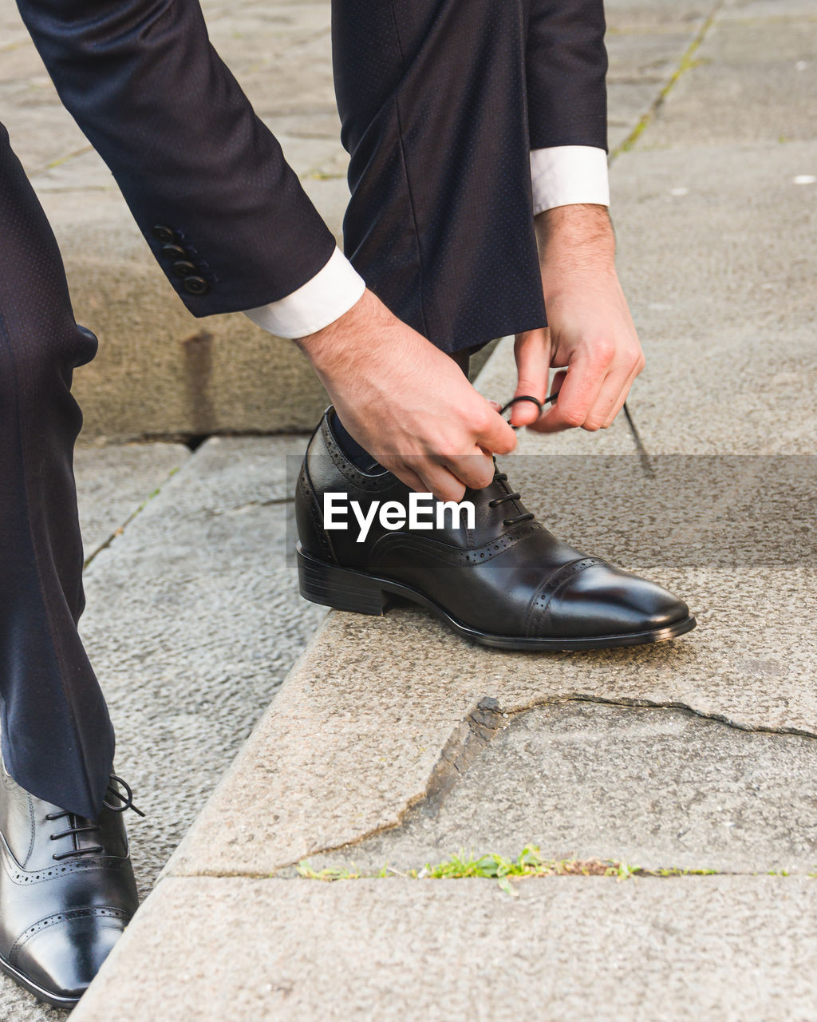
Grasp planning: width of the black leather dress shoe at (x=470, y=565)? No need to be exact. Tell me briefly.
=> Just about 12 cm.
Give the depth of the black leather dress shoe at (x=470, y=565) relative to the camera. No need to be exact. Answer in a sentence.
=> The depth is 116 cm.
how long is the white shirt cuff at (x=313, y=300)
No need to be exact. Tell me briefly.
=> 7 cm.
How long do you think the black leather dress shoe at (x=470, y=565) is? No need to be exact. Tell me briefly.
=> Looks like 31 cm.
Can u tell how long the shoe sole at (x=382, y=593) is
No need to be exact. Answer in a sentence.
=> I'd say 31 cm.
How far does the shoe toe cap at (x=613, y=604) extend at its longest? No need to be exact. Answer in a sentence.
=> I make the shoe toe cap at (x=613, y=604) about 10 cm.
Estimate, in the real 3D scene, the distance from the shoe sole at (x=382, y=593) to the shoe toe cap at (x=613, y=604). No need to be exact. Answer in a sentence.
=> It comes to 20 cm.
